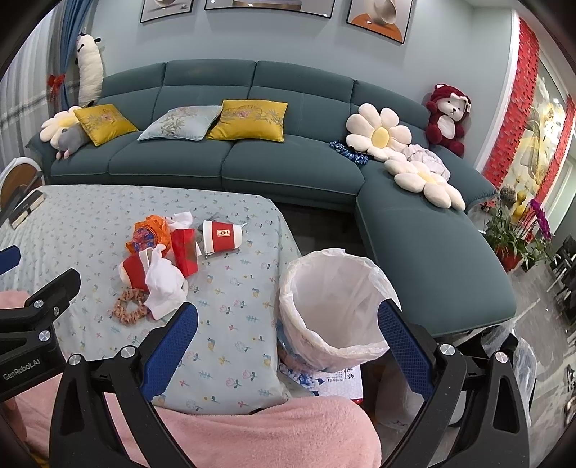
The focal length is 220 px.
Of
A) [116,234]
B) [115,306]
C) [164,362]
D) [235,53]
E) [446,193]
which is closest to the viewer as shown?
[164,362]

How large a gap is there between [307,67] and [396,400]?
1.878 m

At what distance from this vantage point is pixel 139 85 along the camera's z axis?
3.697 ft

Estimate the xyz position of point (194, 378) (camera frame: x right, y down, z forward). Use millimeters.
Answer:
(-149, 214, 283)

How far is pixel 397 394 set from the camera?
0.485 metres

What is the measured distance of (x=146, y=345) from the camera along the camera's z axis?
0.236 ft

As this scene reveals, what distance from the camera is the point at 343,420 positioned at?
21.6cm

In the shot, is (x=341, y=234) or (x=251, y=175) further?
(x=341, y=234)

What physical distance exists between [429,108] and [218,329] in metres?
2.036

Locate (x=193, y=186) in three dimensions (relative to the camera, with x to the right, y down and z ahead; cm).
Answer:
(-47.5, -27.9, 102.0)

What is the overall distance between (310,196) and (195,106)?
93.3cm

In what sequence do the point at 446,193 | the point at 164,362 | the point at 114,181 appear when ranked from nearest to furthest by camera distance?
the point at 164,362, the point at 446,193, the point at 114,181

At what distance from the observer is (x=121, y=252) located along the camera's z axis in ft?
1.398

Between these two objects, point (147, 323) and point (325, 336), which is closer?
point (147, 323)

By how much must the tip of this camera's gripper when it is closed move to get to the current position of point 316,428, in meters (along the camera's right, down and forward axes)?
(0.032, 0.191, 0.072)

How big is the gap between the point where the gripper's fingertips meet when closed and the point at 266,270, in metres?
0.347

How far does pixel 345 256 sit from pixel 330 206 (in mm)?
682

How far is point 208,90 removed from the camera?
48.54 inches

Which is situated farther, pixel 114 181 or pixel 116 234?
pixel 114 181

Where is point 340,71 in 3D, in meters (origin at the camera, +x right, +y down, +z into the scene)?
(0.386, -1.292, 1.297)

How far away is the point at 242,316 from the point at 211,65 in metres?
1.663

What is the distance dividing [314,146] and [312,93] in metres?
0.522

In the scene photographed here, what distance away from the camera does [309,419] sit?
217mm

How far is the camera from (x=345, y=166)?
1.082 meters

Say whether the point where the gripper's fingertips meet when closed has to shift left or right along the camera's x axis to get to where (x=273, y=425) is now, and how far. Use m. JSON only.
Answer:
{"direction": "left", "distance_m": 0.021}

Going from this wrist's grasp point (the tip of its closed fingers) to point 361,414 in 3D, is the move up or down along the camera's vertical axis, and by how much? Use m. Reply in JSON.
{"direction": "down", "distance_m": 0.201}

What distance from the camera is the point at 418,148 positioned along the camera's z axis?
134.3cm
